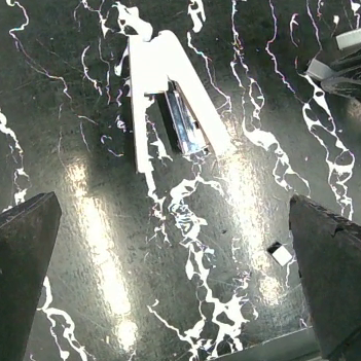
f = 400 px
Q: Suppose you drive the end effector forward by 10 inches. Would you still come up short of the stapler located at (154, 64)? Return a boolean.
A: false
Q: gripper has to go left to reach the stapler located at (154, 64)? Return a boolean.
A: true
